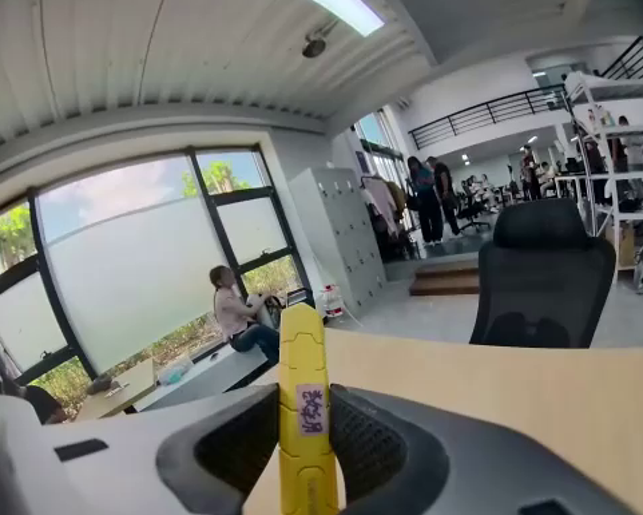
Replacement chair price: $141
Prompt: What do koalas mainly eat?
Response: Koalas mainly eat eucalyptus leaves.

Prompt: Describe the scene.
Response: A gripper holds a yellow object with a small handwritten label above a light wooden table in a bright, open workspace. A person sits by the large windows on the left, near a tall grey locker cabinet. More people stand and sit in the background, below a railed upper level.

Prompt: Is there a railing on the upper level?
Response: Yes, a black one.

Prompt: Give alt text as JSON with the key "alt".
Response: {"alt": "A gripper holding a yellow object over a wooden table in a busy, bright office"}

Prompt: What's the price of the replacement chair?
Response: $141

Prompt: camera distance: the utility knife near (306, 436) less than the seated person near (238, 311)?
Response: Yes

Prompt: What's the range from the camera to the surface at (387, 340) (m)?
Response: Roughly 0.50 meters from the viewpoint.

